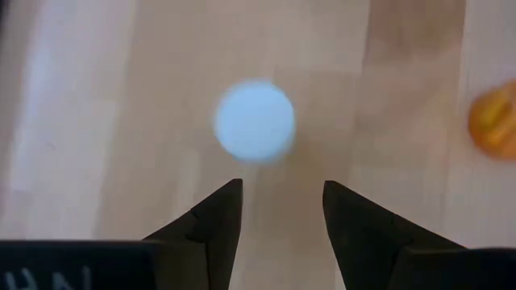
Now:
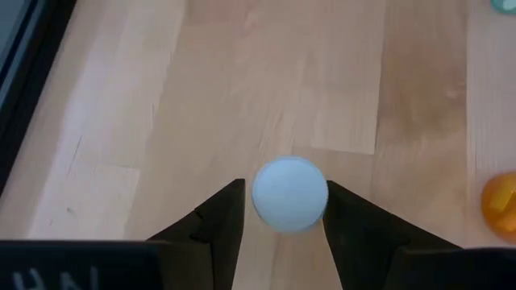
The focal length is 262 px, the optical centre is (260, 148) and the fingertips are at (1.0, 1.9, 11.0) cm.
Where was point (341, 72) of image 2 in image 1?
out of view
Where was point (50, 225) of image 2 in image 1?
[30, 162]
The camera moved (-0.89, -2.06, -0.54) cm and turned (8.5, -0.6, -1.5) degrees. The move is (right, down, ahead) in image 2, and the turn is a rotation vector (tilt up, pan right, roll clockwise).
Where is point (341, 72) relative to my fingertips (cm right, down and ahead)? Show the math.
Match in image 1: out of view, so can't triangulate
Depth ~ 16.5 cm
Right of the camera = (x - centre x) * depth / focal length = (341 - 260) * 16.5 / 262 = 5.1 cm
Down from the camera = (y - centre y) * depth / focal length = (72 - 148) * 16.5 / 262 = -4.8 cm
Offset = (right, down, depth) - fingertips = (5.1, -4.8, 16.5) - (1.0, 1.9, 11.0) = (4.1, -6.7, 5.5) cm
Would closing now pinch that exact spot? no
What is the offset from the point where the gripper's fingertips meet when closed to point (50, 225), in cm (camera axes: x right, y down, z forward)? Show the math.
Match in image 1: (30, 162)
Lens distortion: small
Without the rotation = (30, 162) rotated by (-8.5, 0.6, 1.5) degrees = (30, 195)
Disparity in y = 195 - 225 = -30 px
Pixels from centre = 195 - 148 = 47 px
Depth = (focal length * move down - pixels from centre * move ahead) / disparity = (262 * (-2.06) - 47 * (-0.54)) / (-30) = (-539.72 - (-25.38)) / (-30) = -514.34 / (-30) = 17.1 cm
Right of the camera ~ -13.9 cm
Down from the camera ~ 5.1 cm
Offset = (right, down, depth) - fingertips = (-13.9, 5.1, 17.1) - (1.0, 1.9, 11.0) = (-14.9, 3.2, 6.1) cm
Would closing now pinch that exact spot? no
